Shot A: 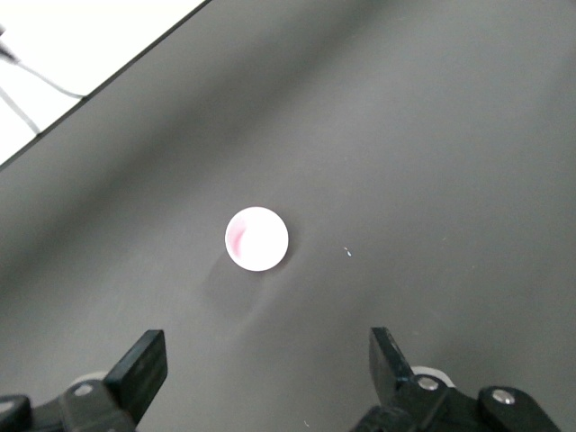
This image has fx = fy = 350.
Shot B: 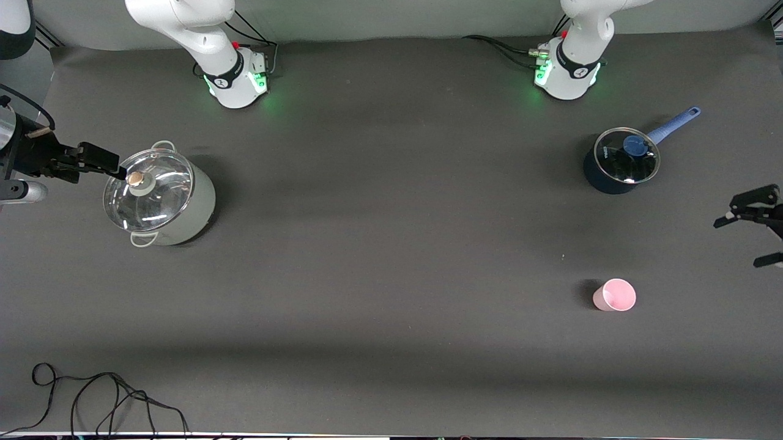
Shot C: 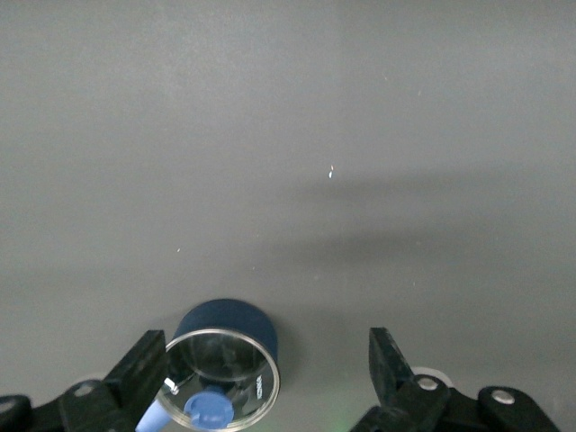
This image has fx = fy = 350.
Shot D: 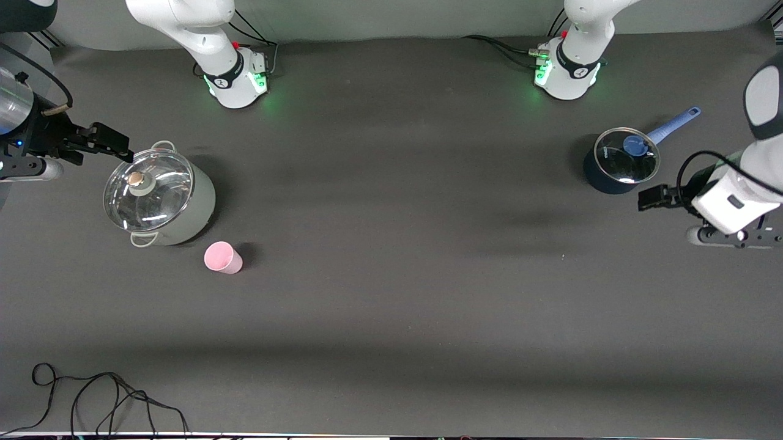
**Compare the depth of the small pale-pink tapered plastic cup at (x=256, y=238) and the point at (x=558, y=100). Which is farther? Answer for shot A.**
point at (x=558, y=100)

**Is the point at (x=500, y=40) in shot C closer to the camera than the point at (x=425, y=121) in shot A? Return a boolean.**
true

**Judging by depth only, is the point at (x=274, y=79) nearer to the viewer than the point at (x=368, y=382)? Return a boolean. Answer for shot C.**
true

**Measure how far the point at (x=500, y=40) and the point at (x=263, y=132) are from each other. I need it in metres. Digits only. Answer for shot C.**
0.311

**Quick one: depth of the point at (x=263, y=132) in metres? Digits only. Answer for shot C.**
0.451

